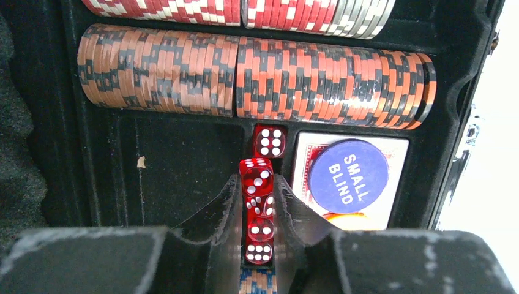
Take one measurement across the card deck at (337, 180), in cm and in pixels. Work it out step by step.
Real size ≈ 6.5 cm
Edges: (293, 176), (397, 186)
Size in pixels = √((397 − 293)² + (186 − 176)²) = 104 px
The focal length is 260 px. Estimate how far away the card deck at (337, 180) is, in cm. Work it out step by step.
Distance from the camera = focal length × real size / size in pixels = 260 × 6.5 / 104 = 16.2 cm
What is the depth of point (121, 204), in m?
0.156
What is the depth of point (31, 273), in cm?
3.1
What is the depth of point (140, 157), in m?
0.168
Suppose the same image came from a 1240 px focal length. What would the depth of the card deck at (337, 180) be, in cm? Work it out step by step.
Distance from the camera = focal length × real size / size in pixels = 1240 × 6.5 / 104 = 77.5 cm
